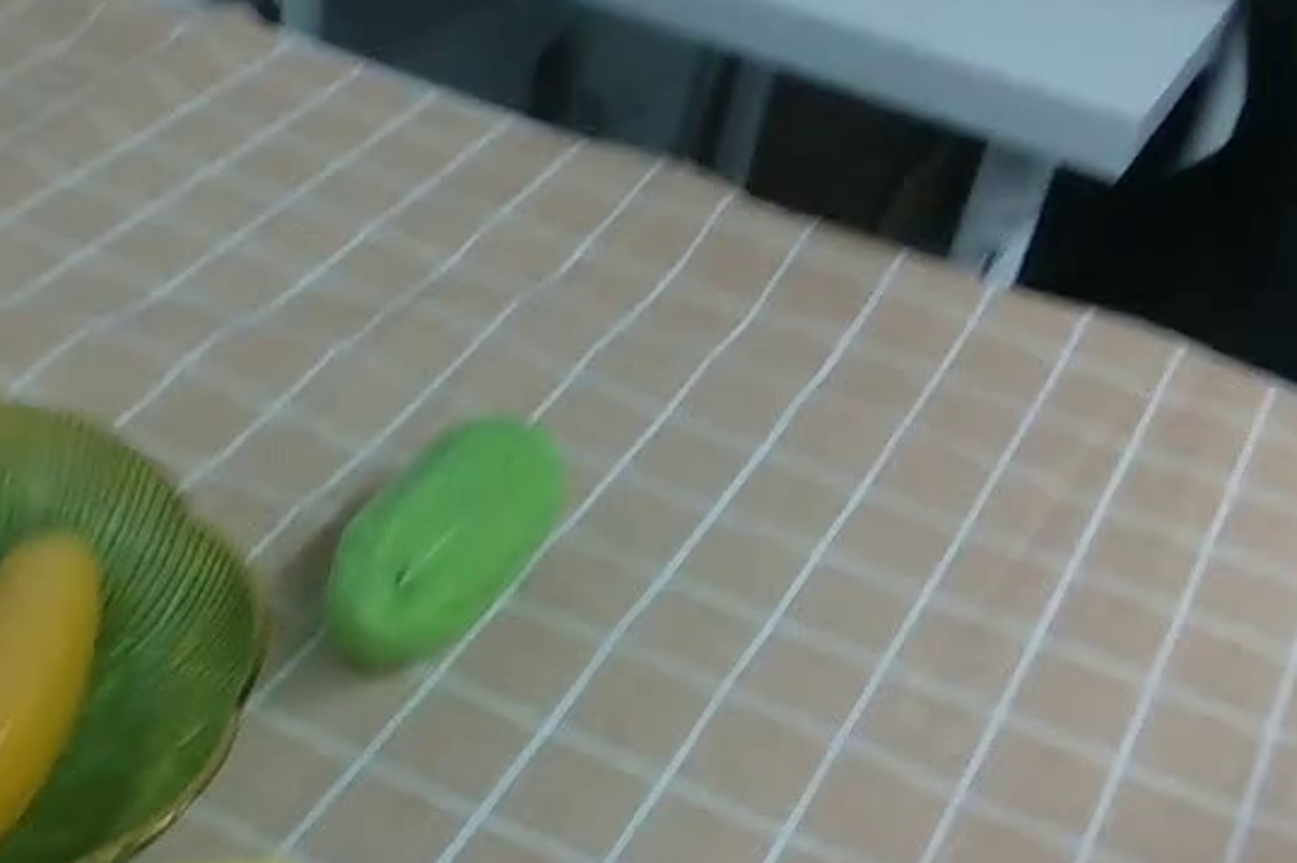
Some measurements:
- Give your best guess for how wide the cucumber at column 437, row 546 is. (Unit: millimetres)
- The cucumber at column 437, row 546 has a width of 50 millimetres.
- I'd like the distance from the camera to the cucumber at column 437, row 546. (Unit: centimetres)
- Relative to the camera, the cucumber at column 437, row 546 sits at a depth of 67.9 centimetres.
